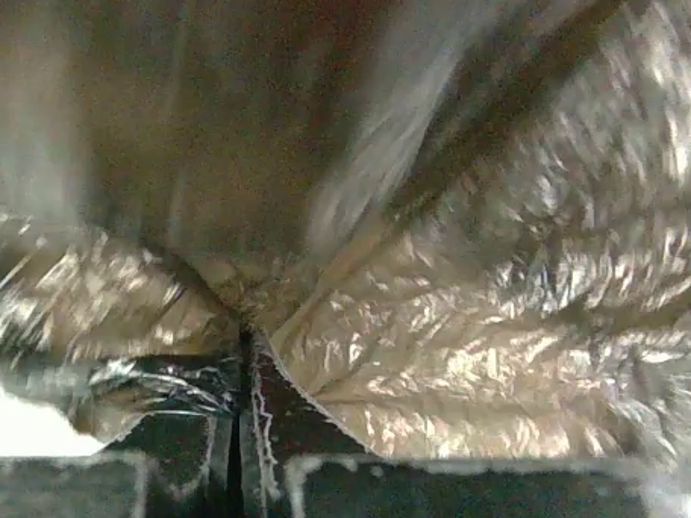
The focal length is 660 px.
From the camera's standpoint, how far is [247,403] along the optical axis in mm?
97

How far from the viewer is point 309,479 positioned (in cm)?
3.4

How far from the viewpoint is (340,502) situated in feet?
0.108

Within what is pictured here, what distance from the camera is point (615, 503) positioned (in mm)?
35

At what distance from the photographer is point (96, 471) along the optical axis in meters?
0.032

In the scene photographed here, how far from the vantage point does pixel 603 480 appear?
0.118ft

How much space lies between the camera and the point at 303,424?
89 mm
